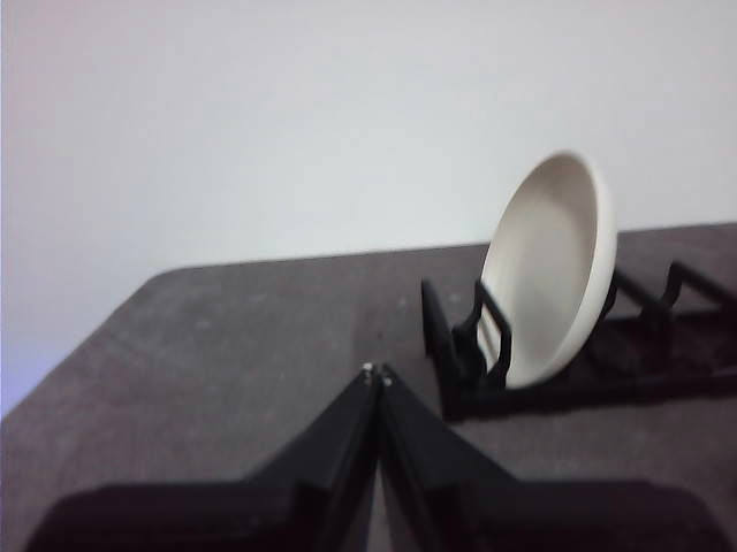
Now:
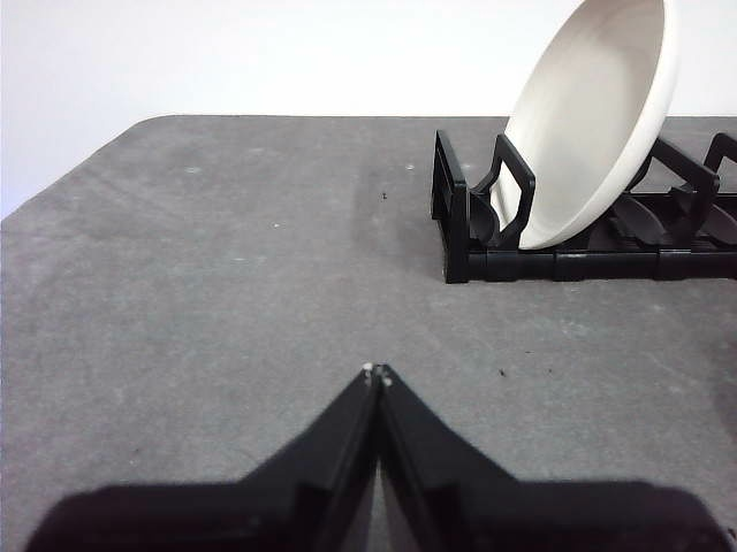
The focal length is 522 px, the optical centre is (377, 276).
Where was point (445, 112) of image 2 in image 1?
[430, 243]
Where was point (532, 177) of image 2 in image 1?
[508, 326]
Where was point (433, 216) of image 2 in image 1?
[427, 354]
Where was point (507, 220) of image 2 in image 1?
[493, 358]
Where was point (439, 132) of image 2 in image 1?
[423, 282]
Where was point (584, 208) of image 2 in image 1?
[556, 354]
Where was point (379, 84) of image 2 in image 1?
[368, 225]
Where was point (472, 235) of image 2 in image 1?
[463, 373]
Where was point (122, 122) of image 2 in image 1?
[136, 278]
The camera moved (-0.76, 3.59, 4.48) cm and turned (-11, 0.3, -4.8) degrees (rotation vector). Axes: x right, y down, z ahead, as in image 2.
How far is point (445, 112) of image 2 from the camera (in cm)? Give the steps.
Match in image 1: (430, 243)
Lens distortion: small
Corrected for the turn = (430, 243) rotated by (11, -0.3, 4.8) degrees = (436, 145)
Disparity in y = 145 - 112 = 33 px
Pixels from centre = 145 - 276 = -131 px
Depth = (focal length * move down - pixels from centre * move ahead) / disparity = (522 * 3.59 - (-131) * 4.48) / 33 = (1873.98 - (-586.88)) / 33 = 2460.86 / 33 = 74.6 cm
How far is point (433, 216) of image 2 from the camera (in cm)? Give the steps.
Match in image 1: (427, 354)
Lens distortion: small
Corrected for the turn = (427, 354) rotated by (11, -0.3, 4.8) degrees = (421, 257)
Disparity in y = 257 - 216 = 41 px
Pixels from centre = 257 - 276 = -19 px
Depth = (focal length * move down - pixels from centre * move ahead) / disparity = (522 * 3.59 - (-19) * 4.48) / 41 = (1873.98 - (-85.12)) / 41 = 1959.1 / 41 = 47.8 cm
